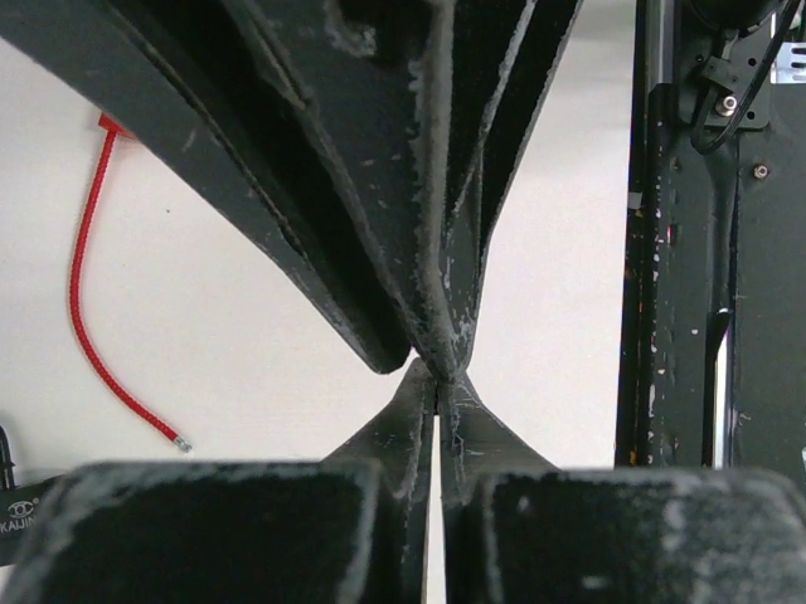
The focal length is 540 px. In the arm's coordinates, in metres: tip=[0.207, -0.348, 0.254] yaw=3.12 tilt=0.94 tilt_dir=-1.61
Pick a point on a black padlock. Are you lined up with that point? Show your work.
Black padlock: at (13, 503)
Spot straight below the gripper: (434, 348)
Offset right in the picture: about -0.279 m
Offset up in the picture: about -0.100 m
Picture right, in the arm's axes = (cos(yaw), sin(yaw)) = (cos(3.12), sin(3.12)) = (-1.000, 0.022)
Picture up, in the arm's axes = (-sin(yaw), cos(yaw)) = (-0.022, -1.000)
Move = offset right * picture right + offset up * picture up = -0.279 * (-1.000, 0.022) + (-0.100) * (-0.022, -1.000) = (0.281, 0.094) m
Target = tip + move = (0.207, -0.348) + (0.281, 0.094) = (0.488, -0.254) m
Length of the move = sqrt(0.281^2 + 0.094^2) = 0.296 m
Lined up (within 0.02 m)? 0.296 >= 0.02, so no
